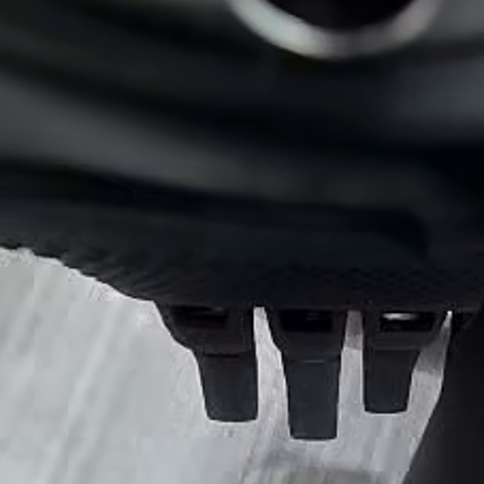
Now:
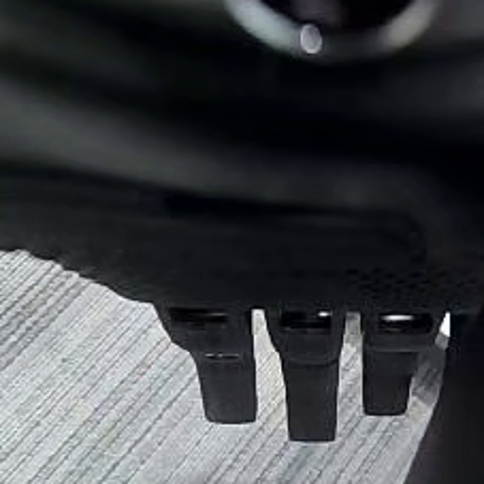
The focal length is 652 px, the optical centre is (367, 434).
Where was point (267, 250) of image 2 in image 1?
on the gripper
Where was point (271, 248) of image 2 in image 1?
on the gripper
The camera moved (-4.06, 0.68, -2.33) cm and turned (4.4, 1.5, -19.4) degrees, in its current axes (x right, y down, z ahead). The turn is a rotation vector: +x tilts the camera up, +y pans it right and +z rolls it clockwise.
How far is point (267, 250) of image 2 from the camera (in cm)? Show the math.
Same point in image 1: it moves with the camera, so can't triangulate
Estimated depth ~ 6.5 cm
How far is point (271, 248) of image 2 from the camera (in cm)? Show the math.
Same point in image 1: it moves with the camera, so can't triangulate
Estimated depth ~ 6.5 cm
